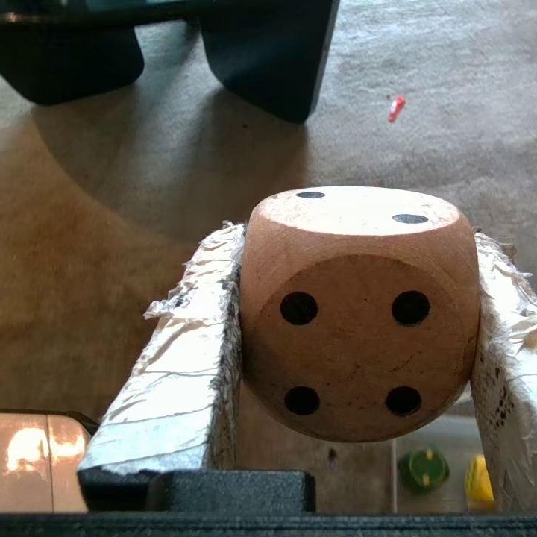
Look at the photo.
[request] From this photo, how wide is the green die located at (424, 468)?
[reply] ~5.9cm.
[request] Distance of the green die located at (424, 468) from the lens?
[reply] ~60.4cm.
